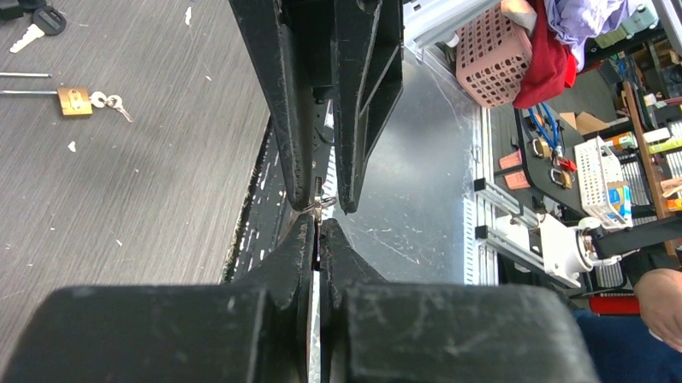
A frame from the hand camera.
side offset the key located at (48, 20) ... 27.4 centimeters to the left
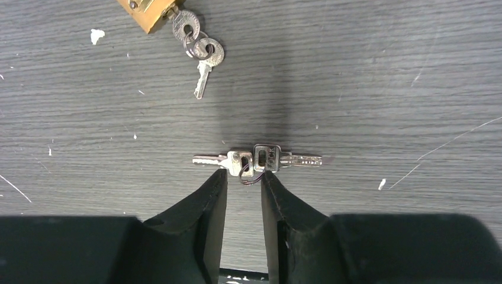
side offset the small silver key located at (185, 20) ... 2.7 centimeters to the left
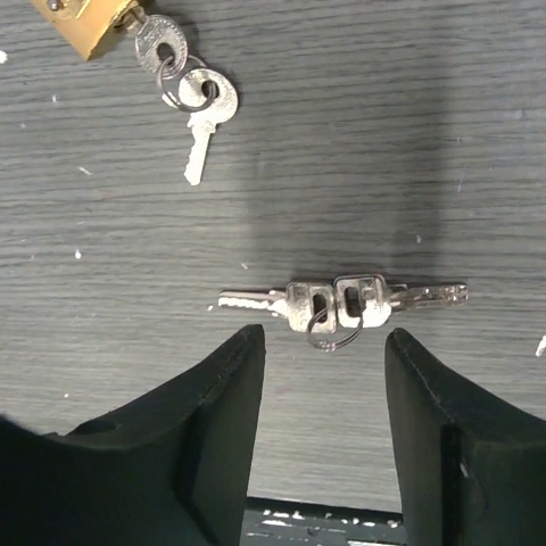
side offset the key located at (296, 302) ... 0.9 centimeters to the left
